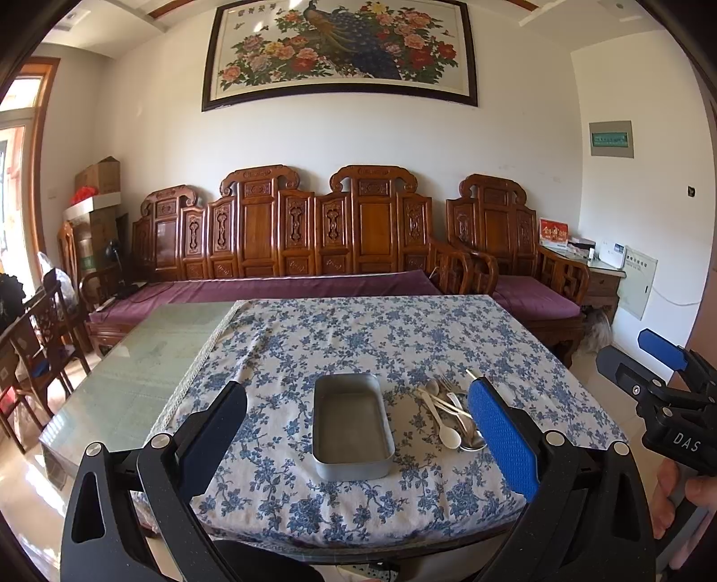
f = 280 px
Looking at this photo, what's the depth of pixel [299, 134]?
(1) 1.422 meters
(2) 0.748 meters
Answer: 1
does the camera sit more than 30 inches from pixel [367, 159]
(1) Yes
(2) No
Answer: 1
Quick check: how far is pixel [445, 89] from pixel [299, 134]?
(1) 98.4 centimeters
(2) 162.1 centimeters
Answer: 1
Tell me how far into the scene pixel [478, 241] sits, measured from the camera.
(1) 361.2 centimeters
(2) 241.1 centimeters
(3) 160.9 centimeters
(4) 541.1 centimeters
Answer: 3
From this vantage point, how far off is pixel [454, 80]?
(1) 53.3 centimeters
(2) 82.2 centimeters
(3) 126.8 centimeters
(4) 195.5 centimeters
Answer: 3
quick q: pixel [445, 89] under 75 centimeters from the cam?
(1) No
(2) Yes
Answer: 1
